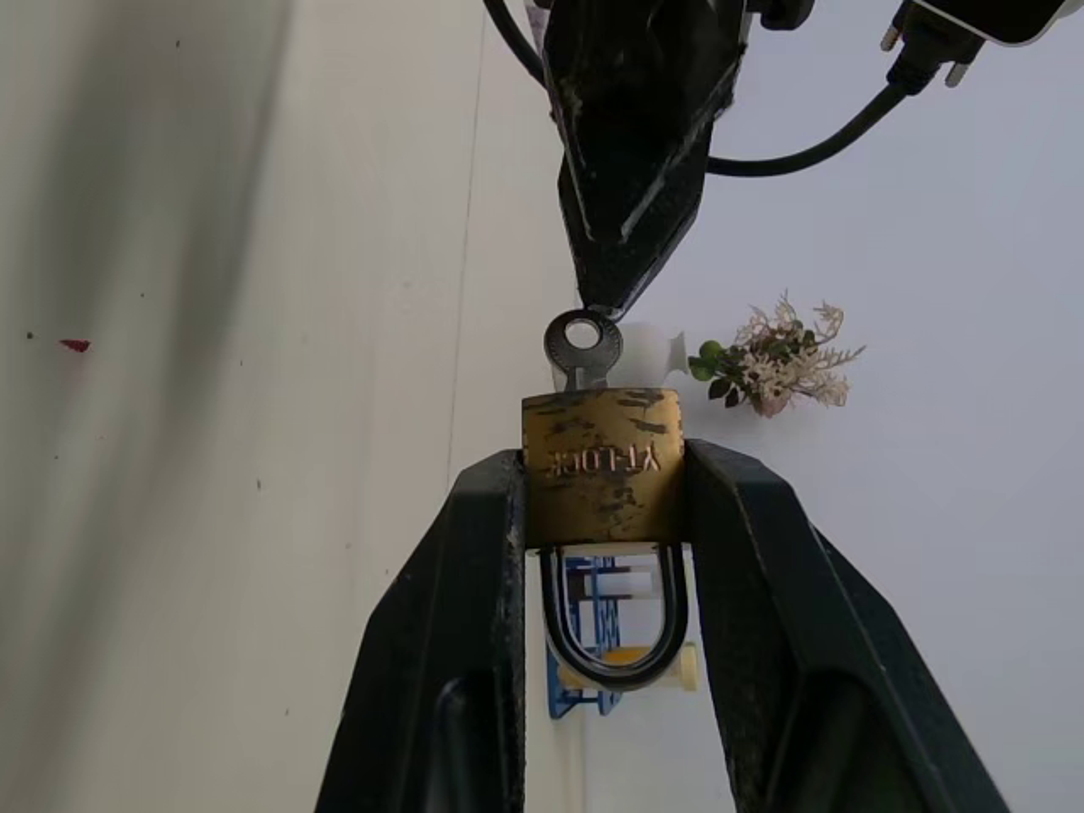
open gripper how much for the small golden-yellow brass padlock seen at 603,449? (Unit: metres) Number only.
0.022

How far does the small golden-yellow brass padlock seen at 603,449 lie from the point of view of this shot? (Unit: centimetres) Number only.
9.7

